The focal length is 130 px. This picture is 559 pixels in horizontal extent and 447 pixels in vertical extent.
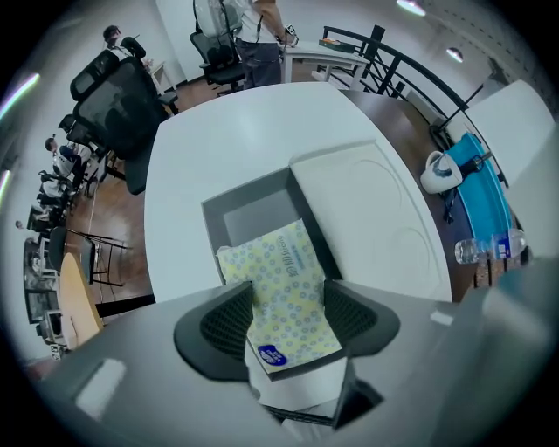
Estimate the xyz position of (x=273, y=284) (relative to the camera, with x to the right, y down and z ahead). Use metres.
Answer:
(-0.006, 0.056, 0.111)

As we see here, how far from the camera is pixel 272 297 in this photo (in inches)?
3.92

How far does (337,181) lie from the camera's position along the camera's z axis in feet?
0.470

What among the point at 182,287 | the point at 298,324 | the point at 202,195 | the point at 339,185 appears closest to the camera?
the point at 298,324

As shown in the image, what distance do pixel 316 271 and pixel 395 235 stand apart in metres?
0.111

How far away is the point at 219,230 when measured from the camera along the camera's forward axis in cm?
17.4

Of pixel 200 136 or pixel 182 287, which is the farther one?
pixel 200 136

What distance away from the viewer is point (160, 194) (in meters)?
0.211

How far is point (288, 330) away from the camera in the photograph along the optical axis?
86 millimetres

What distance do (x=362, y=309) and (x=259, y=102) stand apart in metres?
0.447

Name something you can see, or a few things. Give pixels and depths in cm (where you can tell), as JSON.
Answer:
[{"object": "white tabletop", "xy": [236, 121], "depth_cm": 26.3}, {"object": "grey box", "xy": [249, 214], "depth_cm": 20.2}, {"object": "pack", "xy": [278, 262]}]

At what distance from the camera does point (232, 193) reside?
0.525 ft

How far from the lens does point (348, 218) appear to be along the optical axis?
0.133 meters

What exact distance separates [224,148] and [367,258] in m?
0.307

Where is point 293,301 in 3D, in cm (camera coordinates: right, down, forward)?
(1.0, 6.2, 9.3)

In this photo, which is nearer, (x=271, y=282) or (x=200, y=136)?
(x=271, y=282)

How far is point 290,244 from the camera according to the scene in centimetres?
11.0

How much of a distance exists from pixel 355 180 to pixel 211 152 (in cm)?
27.0
